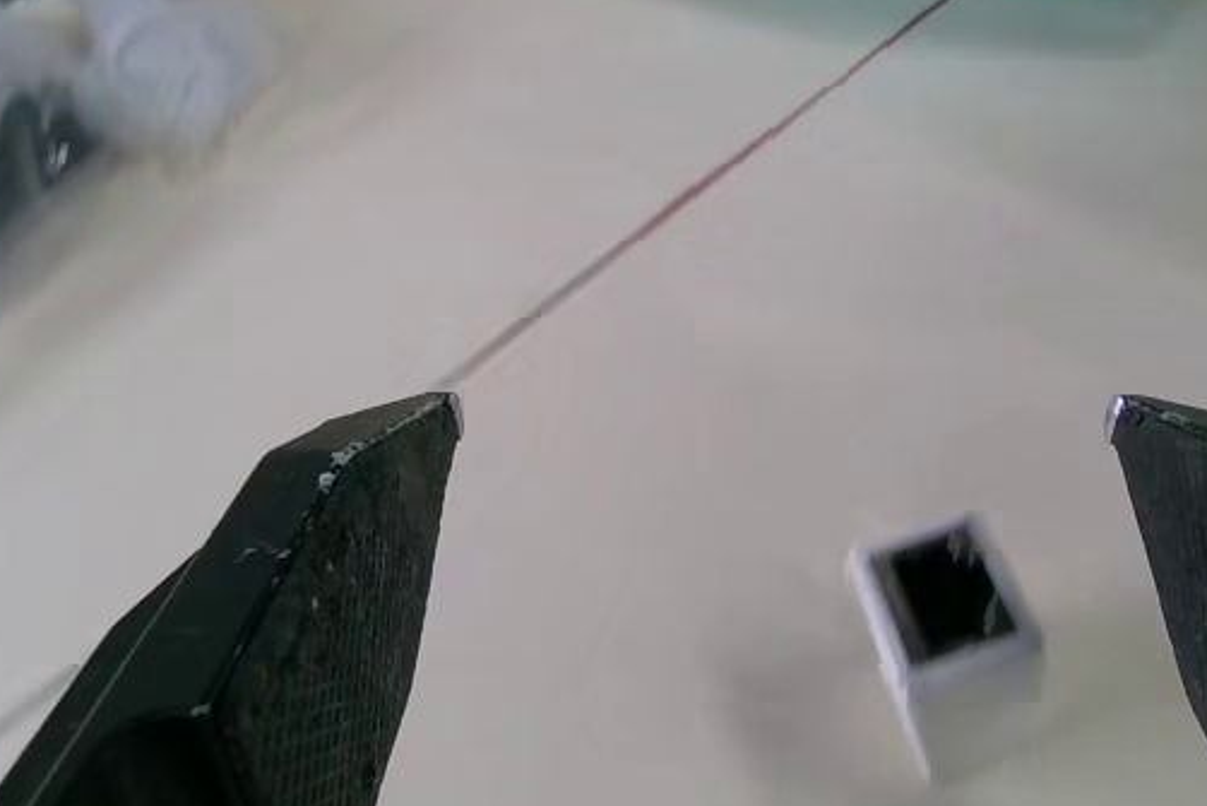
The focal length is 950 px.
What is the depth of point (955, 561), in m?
0.128
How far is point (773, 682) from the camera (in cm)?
14.2
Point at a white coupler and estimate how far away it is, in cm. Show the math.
Location: (953, 646)
Edge pixels: (922, 534), (991, 747)
Size in pixels = √((991 - 922)² + (747 - 534)²) = 224 px
Real size ≈ 2.9 cm
Distance = focal length · real size / size in pixels = 950 · 2.9 / 224 = 12.3 cm
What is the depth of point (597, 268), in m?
0.220
